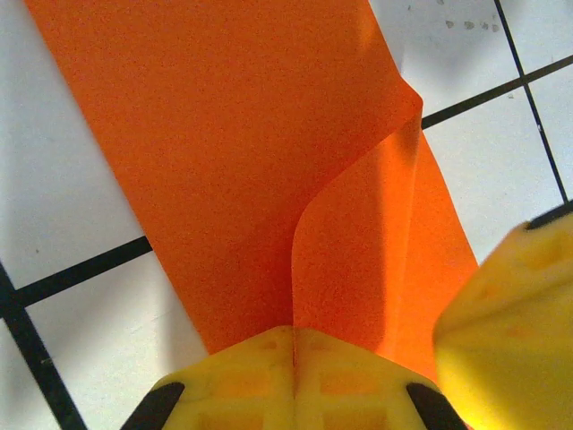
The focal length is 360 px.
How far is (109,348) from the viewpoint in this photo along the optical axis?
0.253 feet

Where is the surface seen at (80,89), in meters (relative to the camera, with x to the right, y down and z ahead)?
(-0.046, -0.029, 0.079)

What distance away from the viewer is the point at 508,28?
0.509ft

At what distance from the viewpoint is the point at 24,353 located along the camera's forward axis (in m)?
0.071

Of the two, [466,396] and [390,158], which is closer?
[466,396]

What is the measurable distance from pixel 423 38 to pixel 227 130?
88mm

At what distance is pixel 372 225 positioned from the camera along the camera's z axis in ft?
0.359

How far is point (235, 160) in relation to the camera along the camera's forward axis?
0.308 feet

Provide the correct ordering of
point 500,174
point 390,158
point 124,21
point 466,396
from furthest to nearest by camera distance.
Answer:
point 500,174 → point 390,158 → point 124,21 → point 466,396

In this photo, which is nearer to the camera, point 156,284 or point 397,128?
point 156,284

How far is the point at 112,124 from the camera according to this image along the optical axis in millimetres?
81

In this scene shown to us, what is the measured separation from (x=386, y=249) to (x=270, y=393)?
0.063 m

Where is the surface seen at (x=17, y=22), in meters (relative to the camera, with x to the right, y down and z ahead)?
(-0.057, -0.042, 0.075)

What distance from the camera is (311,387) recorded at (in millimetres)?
64

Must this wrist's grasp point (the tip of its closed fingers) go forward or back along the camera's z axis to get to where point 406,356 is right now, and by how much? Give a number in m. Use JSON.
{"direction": "forward", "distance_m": 0.018}

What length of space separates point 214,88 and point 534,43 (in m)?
0.159

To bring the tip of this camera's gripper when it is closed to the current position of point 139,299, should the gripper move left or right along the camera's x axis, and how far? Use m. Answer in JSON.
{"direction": "left", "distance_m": 0.035}

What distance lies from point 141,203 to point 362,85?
0.256ft

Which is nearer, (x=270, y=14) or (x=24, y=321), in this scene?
(x=24, y=321)

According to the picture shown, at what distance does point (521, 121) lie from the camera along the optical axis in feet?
0.501

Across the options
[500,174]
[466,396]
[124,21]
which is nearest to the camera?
[466,396]

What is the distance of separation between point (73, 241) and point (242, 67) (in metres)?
0.061

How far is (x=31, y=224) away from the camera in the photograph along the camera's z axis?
73 mm

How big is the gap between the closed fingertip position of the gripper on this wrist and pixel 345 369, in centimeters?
2.5

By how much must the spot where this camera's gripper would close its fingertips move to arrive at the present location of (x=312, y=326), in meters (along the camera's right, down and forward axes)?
(0.006, -0.004, 0.004)

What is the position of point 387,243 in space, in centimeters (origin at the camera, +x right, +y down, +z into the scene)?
(3.2, 0.8, 11.1)

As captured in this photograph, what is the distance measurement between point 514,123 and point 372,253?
0.097m
